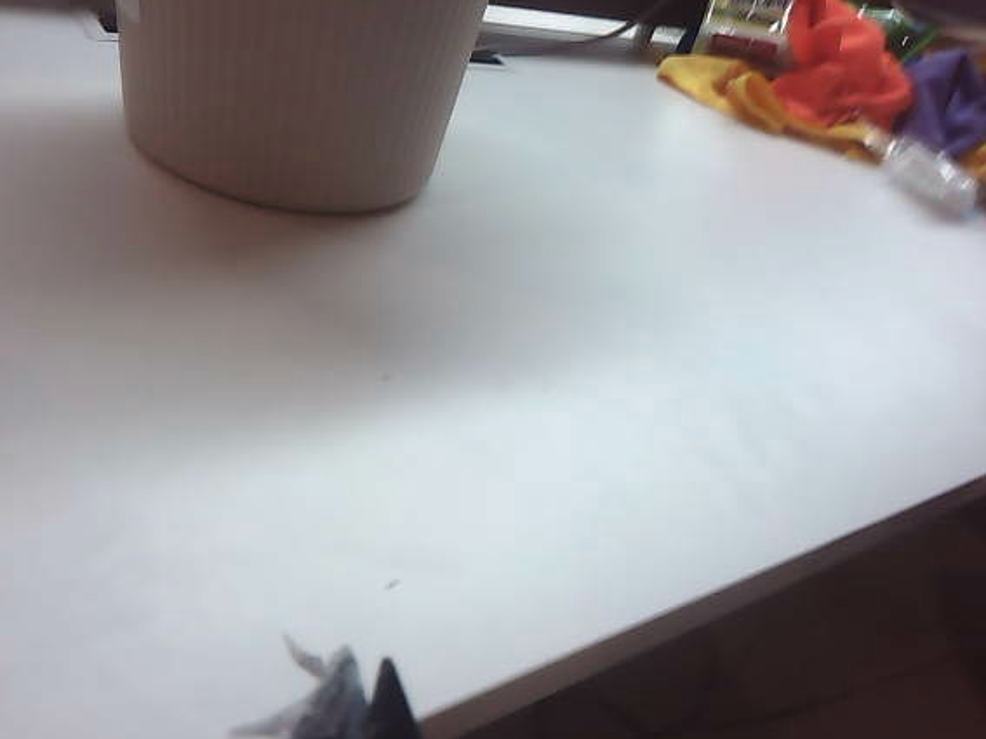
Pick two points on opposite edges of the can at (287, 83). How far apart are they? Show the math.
True span ≈ 18.8 cm
Edges: (122, 83), (461, 83)
Span in the image = 461 − 122 = 339 px
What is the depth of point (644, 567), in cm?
29.5
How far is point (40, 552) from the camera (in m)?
0.240
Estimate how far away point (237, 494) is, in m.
0.276
